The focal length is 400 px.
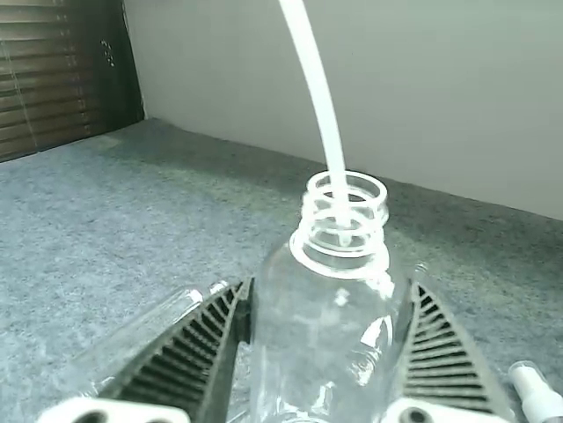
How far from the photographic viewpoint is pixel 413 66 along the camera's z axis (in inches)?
17.13

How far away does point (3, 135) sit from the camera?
56.5cm

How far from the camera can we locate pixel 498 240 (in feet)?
1.236

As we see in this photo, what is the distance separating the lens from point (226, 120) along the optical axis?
0.629 metres

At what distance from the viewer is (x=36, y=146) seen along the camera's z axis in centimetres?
60.5

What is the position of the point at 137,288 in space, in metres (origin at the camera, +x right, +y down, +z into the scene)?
(-0.127, 0.063, 0.329)

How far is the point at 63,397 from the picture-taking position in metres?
0.243

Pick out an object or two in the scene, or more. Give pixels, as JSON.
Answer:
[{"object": "clear bottle", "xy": [334, 291]}]

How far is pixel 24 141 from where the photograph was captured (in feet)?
1.929

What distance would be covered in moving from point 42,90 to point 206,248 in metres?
0.419

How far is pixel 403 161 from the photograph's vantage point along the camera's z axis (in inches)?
18.97

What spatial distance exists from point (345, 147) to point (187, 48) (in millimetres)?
301

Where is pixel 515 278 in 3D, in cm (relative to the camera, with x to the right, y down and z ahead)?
(18.5, 5.5, 32.8)

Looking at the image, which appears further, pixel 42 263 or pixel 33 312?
pixel 42 263

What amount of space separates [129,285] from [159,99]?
0.465m

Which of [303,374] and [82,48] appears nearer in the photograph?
[303,374]

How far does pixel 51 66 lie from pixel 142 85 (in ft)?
0.511

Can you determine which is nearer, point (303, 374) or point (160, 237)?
point (303, 374)
